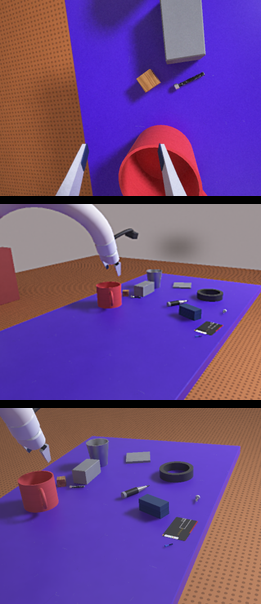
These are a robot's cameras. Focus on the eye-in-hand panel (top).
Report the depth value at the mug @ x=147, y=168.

Around 24.7 centimeters.

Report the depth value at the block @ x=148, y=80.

Around 21.1 centimeters.

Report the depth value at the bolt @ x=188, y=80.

Around 21.4 centimeters.

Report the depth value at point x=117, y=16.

Around 23.8 centimeters.

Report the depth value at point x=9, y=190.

Around 150.7 centimeters.

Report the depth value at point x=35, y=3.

Around 119.3 centimeters.

